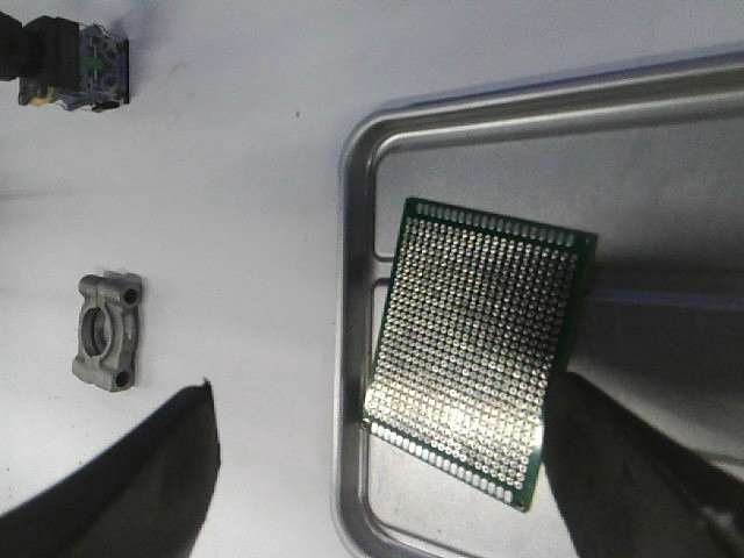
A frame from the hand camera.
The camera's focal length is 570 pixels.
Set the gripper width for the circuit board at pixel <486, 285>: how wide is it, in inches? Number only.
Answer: 2.3
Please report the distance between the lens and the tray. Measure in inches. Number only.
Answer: 5.8
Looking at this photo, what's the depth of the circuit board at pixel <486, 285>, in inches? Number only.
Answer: 6.7
